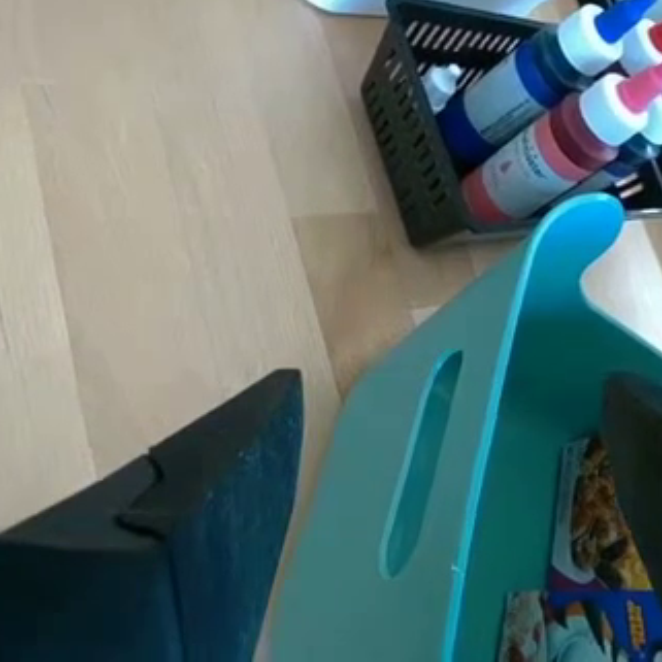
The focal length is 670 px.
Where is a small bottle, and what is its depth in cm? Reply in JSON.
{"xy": [572, 139], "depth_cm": 28.6}
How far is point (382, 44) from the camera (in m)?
0.296
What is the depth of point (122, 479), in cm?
6.9
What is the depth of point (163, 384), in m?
0.229
